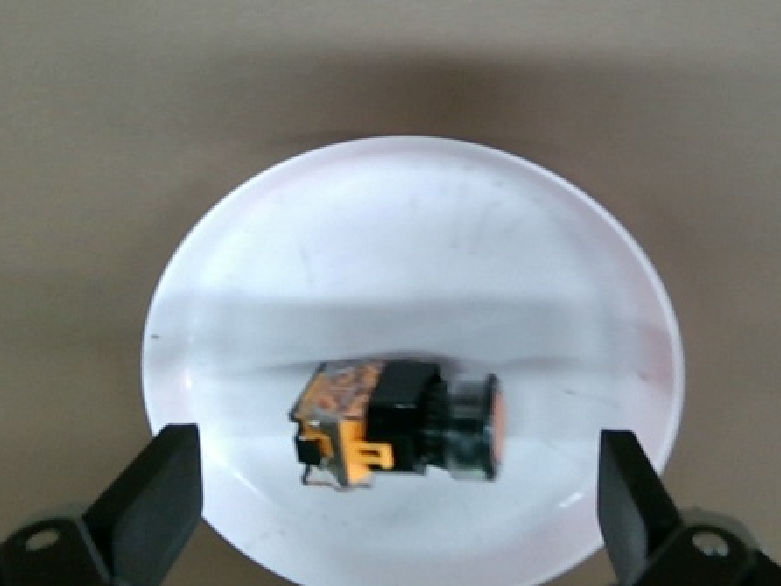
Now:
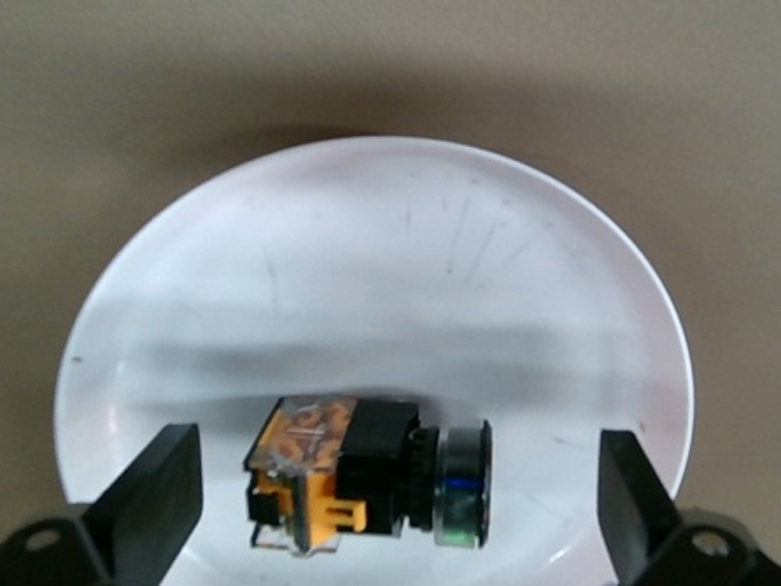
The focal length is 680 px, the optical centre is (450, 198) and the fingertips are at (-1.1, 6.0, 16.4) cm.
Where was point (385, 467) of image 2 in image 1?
[405, 416]
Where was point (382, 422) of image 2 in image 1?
[404, 379]
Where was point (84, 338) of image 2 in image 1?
[159, 319]
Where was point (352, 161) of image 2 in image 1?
[361, 159]
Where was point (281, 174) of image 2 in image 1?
[303, 174]
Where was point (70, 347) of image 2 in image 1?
[148, 327]
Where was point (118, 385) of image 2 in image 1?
[190, 356]
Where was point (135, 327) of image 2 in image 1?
[199, 308]
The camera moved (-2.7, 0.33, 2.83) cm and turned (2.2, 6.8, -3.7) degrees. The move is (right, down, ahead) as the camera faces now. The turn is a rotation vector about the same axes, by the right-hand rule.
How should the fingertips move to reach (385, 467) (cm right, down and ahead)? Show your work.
Same point in image 1: (405, 416)
Lens distortion: small
With the camera's turn undone = (405, 416) rotated by (-2.2, -6.8, 3.7) degrees = (306, 443)
Shift in x = 306 - 385 = -79 px
Pixels from centre = 306 - 450 = -144 px
Depth = (focal length * move right - pixels from centre * move ahead) / shift = (680 * (-2.7) - (-144) * 2.83) / (-79) = (-1836 - (-407.52)) / (-79) = -1428.48 / (-79) = 18.1 cm
Right of the camera = (x - centre x) * depth / focal length = (385 - 450) * 18.1 / 680 = -1.7 cm
Down from the camera = (y - centre y) * depth / focal length = (467 - 198) * 18.1 / 680 = 7.2 cm
From the fingertips = (right, down, depth) - fingertips = (-1.7, 7.2, 18.1) - (-1.1, 6.0, 16.4) = (-0.6, 1.2, 1.7) cm
Between the fingers? no
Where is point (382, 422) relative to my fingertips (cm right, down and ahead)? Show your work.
Same point in image 1: (404, 379)
Lens distortion: small
With the camera's turn undone = (404, 379) rotated by (-2.2, -6.8, 3.7) degrees = (308, 404)
Shift in x = 308 - 382 = -74 px
Pixels from centre = 308 - 450 = -142 px
Depth = (focal length * move right - pixels from centre * move ahead) / shift = (680 * (-2.7) - (-142) * 2.83) / (-74) = (-1836 - (-401.86)) / (-74) = -1434.14 / (-74) = 19.4 cm
Right of the camera = (x - centre x) * depth / focal length = (382 - 450) * 19.4 / 680 = -1.9 cm
Down from the camera = (y - centre y) * depth / focal length = (422 - 198) * 19.4 / 680 = 6.4 cm
From the fingertips = (right, down, depth) - fingertips = (-1.9, 6.4, 19.4) - (-1.1, 6.0, 16.4) = (-0.8, 0.4, 3.0) cm
Between the fingers? no
